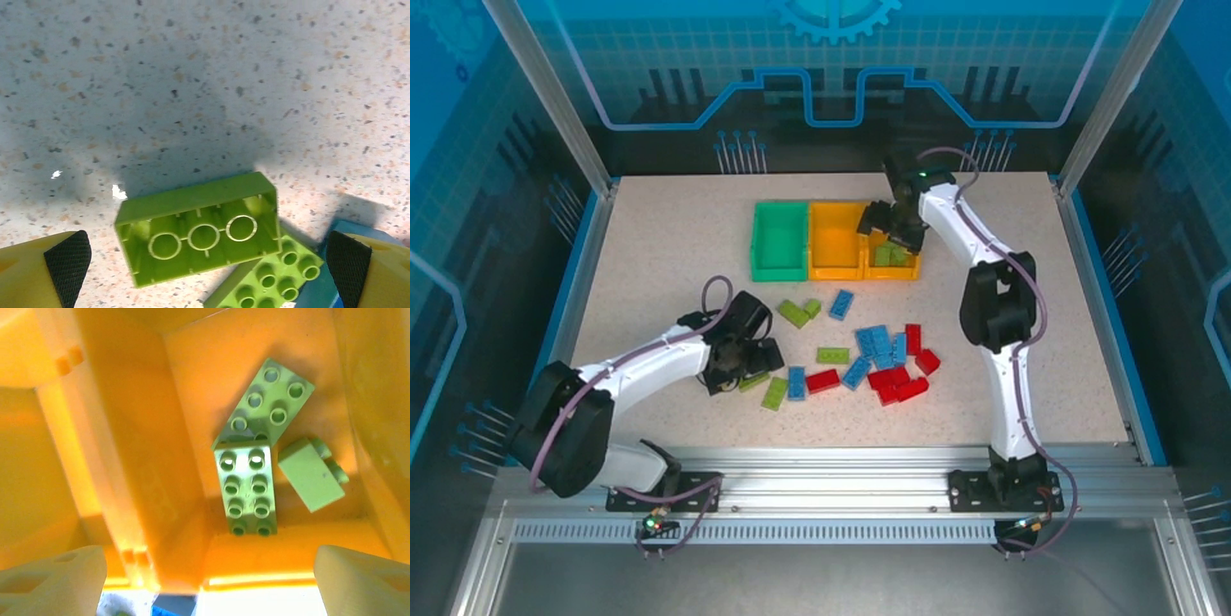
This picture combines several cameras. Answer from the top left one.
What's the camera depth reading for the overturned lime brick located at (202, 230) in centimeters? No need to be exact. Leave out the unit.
11
